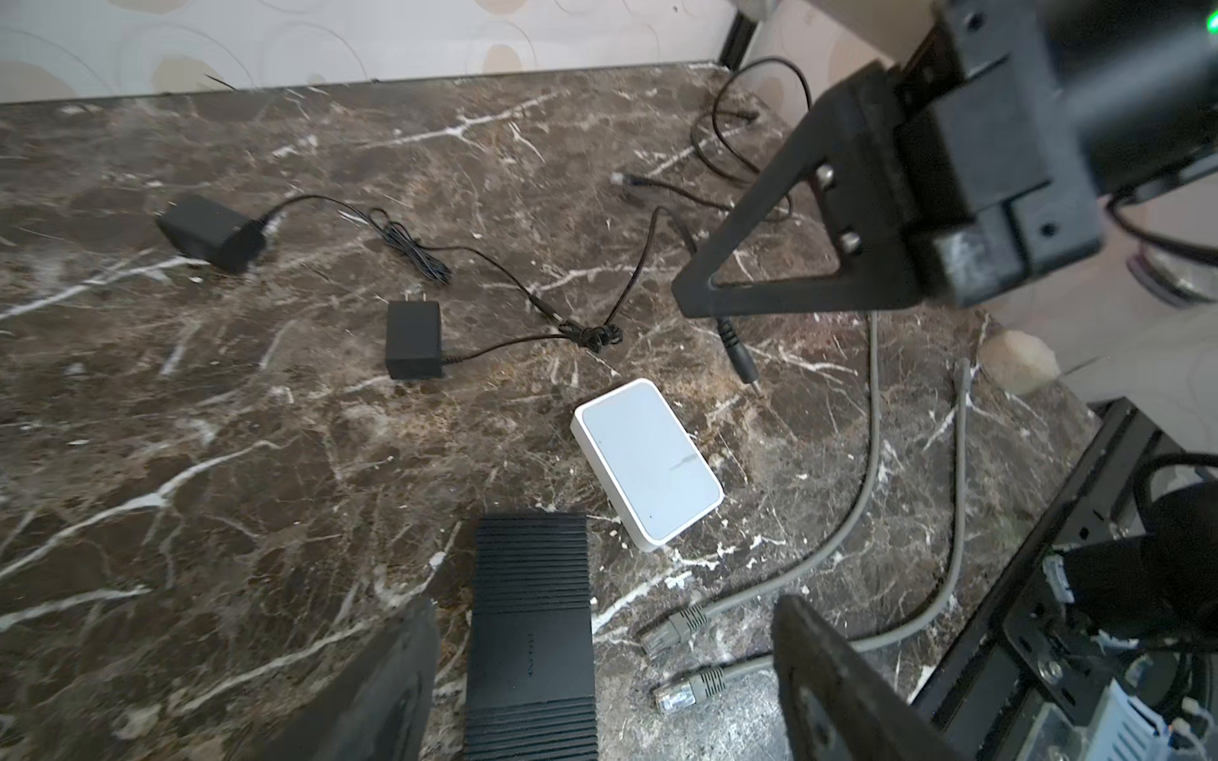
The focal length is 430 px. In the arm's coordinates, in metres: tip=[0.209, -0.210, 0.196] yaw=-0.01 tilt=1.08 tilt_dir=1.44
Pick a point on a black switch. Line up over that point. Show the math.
Black switch: at (527, 626)
Where the gripper would land: (528, 664)
Gap right in the image ≈ -0.002 m
Gap up in the image ≈ 0.016 m
Image right, in the arm's axes = (cos(yaw), sin(yaw)) = (cos(-0.01), sin(-0.01)) = (1.000, -0.010)
Image up, in the arm's axes = (-sin(yaw), cos(yaw)) = (0.010, 1.000)
Move = gap right * image right + gap up * image up = -0.002 * (1.000, -0.010) + 0.016 * (0.010, 1.000) = (-0.002, 0.016) m
New position = tip + move = (0.209, -0.210) + (-0.002, 0.016) = (0.207, -0.194) m
Length of the move = sqrt((-0.002)^2 + 0.016^2) = 0.016 m
Lined up before moving (within 0.02 m)? 0.016 < 0.02, so yes
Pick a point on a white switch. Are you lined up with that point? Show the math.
White switch: at (646, 461)
Where the gripper would land: (528, 664)
Gap right in the image ≈ 0.072 m
Gap up in the image ≈ 0.113 m
Image right, in the arm's axes = (cos(yaw), sin(yaw)) = (cos(-0.01), sin(-0.01)) = (1.000, -0.010)
Image up, in the arm's axes = (-sin(yaw), cos(yaw)) = (0.010, 1.000)
Move = gap right * image right + gap up * image up = 0.072 * (1.000, -0.010) + 0.113 * (0.010, 1.000) = (0.073, 0.112) m
New position = tip + move = (0.209, -0.210) + (0.073, 0.112) = (0.282, -0.098) m
Length of the move = sqrt(0.073^2 + 0.112^2) = 0.134 m
Lined up (within 0.02 m)? 0.134 >= 0.02, so no
